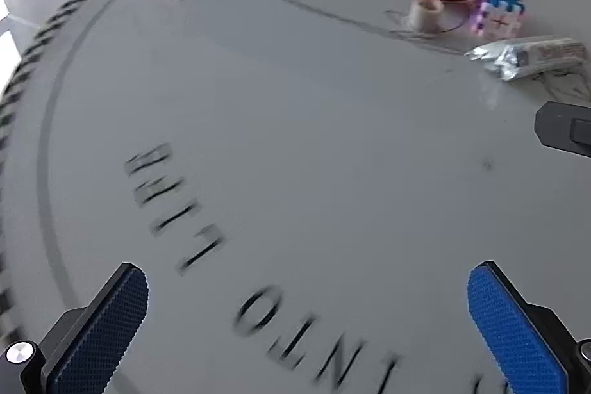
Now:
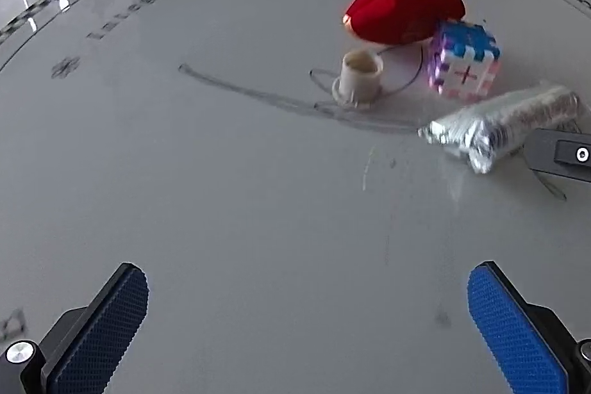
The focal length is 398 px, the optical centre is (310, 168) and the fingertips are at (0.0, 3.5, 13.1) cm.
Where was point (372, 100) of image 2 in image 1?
[433, 32]
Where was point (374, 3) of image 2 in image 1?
out of view
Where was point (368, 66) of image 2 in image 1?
[431, 6]
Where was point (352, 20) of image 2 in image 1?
out of view
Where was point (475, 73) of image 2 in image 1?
[506, 21]
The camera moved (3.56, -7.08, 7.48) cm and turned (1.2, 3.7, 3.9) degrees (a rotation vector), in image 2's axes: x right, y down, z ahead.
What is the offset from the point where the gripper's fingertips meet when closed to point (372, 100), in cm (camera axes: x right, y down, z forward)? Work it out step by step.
Same point in image 1: (433, 32)
Lens distortion: too large to triangulate
Depth by eye ≈ 24.0 cm
Right of the camera = (x - centre x) × depth / focal length = (372 - 310) × 24.0 / 398 = 3.7 cm
Down from the camera = (y - centre y) × depth / focal length = (100 - 168) × 24.0 / 398 = -4.1 cm
Offset = (right, down, depth) - fingertips = (3.7, -4.1, 24.0) - (0.0, 3.5, 13.1) = (3.7, -7.6, 10.9) cm
Between the fingers? no
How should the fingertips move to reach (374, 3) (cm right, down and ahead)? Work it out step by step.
Same point in image 1: out of view, so can't triangulate
Depth by eye ≈ 23.4 cm
Right of the camera ≈ 4.0 cm
Down from the camera ≈ -10.4 cm
Offset = (right, down, depth) - fingertips = (4.0, -10.4, 23.4) - (0.0, 3.5, 13.1) = (4.0, -13.9, 10.3) cm
Between the fingers? no
